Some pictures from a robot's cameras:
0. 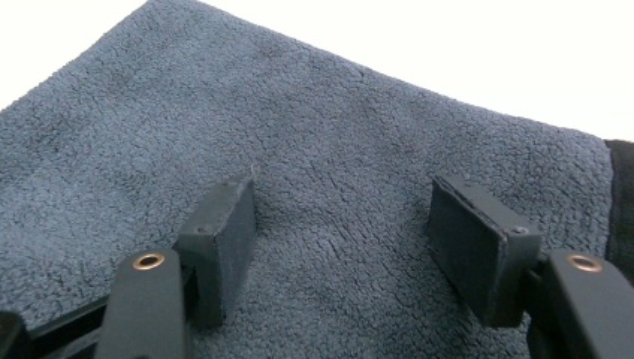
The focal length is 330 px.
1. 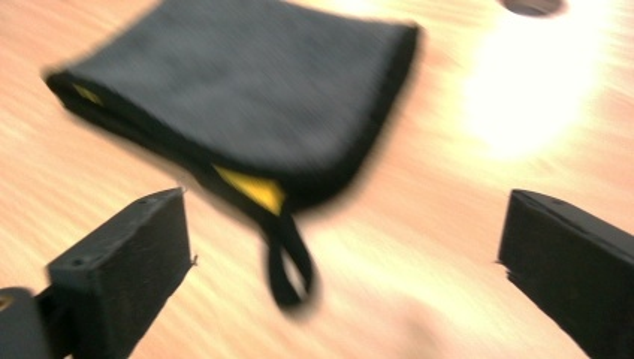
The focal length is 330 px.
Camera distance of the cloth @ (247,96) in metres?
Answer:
0.216 m.
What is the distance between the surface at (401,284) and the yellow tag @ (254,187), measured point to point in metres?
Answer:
0.087 m.
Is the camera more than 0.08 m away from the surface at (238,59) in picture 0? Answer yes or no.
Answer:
Yes.
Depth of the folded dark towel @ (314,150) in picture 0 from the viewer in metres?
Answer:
0.122 m.
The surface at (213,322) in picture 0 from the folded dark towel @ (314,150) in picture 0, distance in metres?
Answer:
0.069 m.
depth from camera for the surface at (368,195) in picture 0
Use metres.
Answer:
0.109 m.
